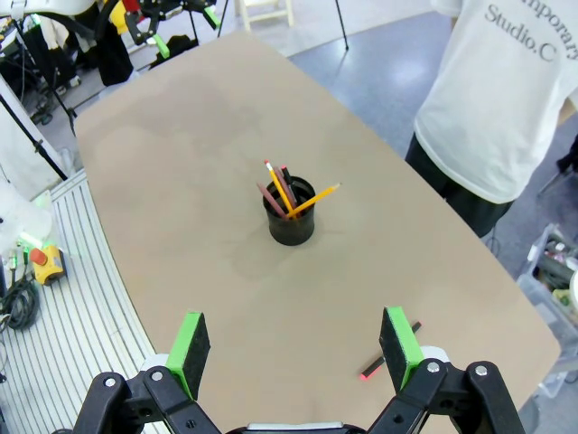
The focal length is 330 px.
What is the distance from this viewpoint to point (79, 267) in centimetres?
72.4

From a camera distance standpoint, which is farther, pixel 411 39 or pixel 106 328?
pixel 411 39

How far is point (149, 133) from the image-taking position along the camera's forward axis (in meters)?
0.72

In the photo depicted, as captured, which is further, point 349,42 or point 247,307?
point 349,42

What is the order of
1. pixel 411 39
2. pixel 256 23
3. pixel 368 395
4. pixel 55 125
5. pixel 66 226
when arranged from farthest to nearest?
1. pixel 256 23
2. pixel 411 39
3. pixel 55 125
4. pixel 66 226
5. pixel 368 395

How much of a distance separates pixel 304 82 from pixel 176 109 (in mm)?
330

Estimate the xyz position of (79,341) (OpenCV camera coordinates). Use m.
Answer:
(-0.504, 0.275, 0.638)

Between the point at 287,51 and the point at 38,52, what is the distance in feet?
6.88

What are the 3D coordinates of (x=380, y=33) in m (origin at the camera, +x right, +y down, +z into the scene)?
(0.797, -1.689, 2.451)

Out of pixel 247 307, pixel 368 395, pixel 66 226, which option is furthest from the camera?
pixel 66 226

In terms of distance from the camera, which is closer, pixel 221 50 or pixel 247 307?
pixel 247 307

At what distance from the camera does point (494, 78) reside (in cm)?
51.8

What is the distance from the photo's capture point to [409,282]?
1.767ft

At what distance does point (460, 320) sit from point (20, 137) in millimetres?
2158

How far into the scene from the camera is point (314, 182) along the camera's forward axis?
63.8cm

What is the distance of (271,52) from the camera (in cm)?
84.5

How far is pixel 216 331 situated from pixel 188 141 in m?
0.43

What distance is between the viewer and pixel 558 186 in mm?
1691

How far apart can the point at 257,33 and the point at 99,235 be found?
245.4 centimetres

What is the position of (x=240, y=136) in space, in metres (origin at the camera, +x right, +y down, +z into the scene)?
(-0.108, -0.199, 0.702)

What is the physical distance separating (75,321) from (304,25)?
2.82 m

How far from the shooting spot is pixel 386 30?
8.124 feet

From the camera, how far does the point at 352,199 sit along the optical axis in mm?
617
